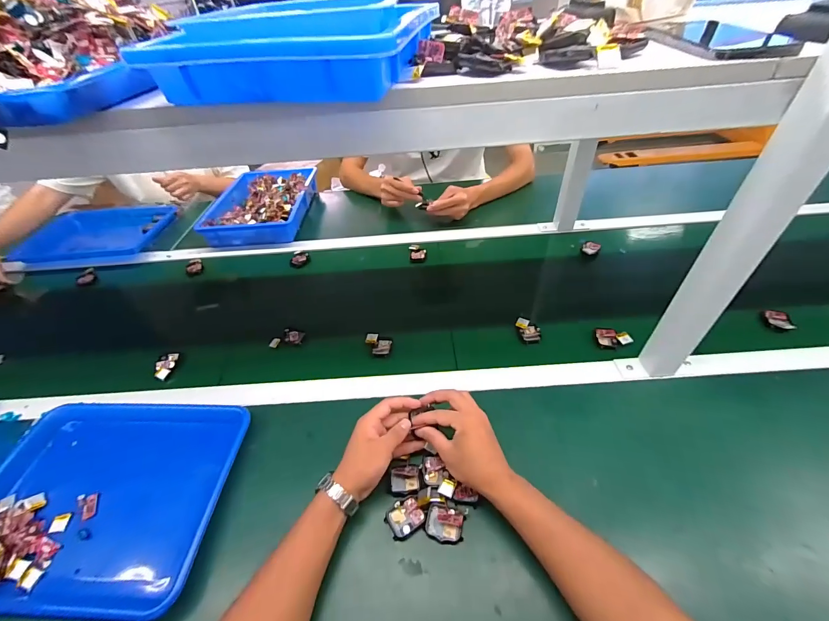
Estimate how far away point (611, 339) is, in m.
0.61
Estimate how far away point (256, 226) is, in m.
0.97
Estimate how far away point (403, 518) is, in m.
0.44
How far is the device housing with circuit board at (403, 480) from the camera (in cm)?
47.0
